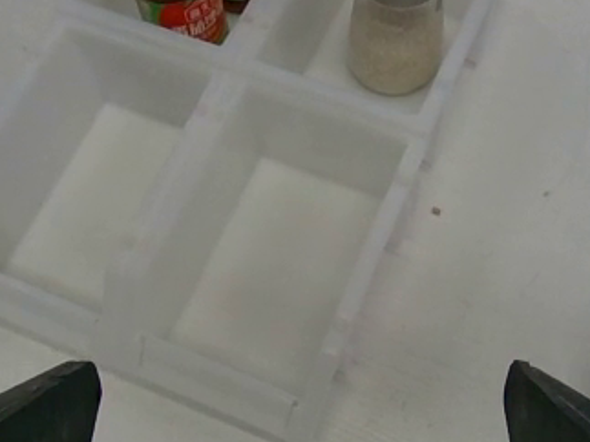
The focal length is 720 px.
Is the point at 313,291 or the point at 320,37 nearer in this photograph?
the point at 313,291

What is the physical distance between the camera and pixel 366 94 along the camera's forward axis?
1.659 ft

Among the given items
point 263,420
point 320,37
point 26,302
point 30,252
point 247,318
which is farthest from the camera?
point 320,37

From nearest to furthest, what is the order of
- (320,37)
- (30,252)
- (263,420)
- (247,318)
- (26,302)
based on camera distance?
(263,420) → (26,302) → (247,318) → (30,252) → (320,37)

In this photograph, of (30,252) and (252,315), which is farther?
(30,252)

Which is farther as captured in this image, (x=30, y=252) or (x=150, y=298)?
(x=30, y=252)

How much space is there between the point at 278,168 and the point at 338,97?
8.8 centimetres

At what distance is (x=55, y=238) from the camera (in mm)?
477

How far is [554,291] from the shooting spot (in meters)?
0.436

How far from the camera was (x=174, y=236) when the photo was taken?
40.2cm

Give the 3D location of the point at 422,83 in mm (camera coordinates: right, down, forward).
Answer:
(87, -93, 495)

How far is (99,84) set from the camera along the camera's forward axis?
0.505m

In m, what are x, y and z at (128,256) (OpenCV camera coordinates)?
(-0.087, 0.020, 0.383)

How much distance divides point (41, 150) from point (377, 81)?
22.4cm

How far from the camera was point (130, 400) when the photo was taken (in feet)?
1.401

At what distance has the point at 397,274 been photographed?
1.475 feet

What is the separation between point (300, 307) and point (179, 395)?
0.297 feet

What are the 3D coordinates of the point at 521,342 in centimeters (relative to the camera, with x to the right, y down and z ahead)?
(13.8, 7.4, 42.4)

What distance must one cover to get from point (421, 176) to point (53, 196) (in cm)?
24.6

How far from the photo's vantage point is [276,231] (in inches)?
18.39

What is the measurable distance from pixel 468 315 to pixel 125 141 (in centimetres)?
26.0

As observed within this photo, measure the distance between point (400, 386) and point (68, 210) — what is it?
0.811 feet

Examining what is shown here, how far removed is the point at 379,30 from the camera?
18.18 inches
